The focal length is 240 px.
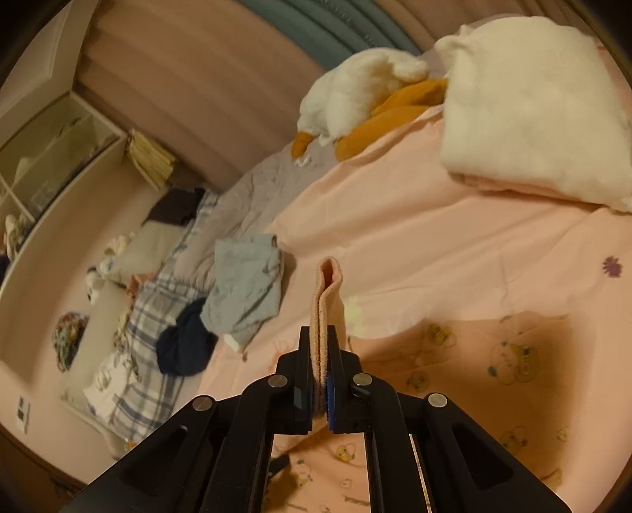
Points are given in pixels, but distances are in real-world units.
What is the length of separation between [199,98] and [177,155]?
0.412 meters

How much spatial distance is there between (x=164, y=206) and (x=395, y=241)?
1272mm

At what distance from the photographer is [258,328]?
0.458 metres

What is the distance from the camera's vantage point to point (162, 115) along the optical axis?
936mm

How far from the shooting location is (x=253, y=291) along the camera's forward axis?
490mm

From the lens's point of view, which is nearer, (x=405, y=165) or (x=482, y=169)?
(x=482, y=169)

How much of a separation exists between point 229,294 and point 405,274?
0.414m

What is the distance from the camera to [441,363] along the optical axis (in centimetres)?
17.8

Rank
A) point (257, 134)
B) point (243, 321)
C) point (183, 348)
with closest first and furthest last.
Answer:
point (243, 321), point (183, 348), point (257, 134)

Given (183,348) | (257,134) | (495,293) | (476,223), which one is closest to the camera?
(495,293)

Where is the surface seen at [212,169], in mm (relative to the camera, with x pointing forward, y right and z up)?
(1271, -628, 612)

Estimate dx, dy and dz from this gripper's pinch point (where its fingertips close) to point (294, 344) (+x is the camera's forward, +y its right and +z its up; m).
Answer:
(0.224, -0.035, -0.074)

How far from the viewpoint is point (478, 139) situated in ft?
0.603

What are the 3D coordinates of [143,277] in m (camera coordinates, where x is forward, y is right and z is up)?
(0.834, -0.731, -0.024)

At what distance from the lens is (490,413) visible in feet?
0.393

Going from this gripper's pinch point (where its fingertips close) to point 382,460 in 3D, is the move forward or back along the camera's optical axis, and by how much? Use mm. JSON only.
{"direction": "back", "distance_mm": 85}

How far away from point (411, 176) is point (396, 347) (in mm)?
230

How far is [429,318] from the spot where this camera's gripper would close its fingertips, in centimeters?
13.6

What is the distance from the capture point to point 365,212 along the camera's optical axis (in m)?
0.359

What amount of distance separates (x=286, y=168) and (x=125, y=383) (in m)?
0.980

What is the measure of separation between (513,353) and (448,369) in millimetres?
59

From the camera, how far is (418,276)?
0.249 m

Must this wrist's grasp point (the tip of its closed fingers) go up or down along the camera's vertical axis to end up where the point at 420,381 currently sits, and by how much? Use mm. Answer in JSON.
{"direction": "down", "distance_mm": 60}

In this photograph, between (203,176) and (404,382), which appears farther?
(203,176)

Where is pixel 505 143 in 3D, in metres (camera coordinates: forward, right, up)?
(0.161, 0.188, 0.128)

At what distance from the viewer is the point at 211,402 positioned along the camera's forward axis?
6.4cm

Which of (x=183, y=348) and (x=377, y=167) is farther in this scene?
(x=183, y=348)
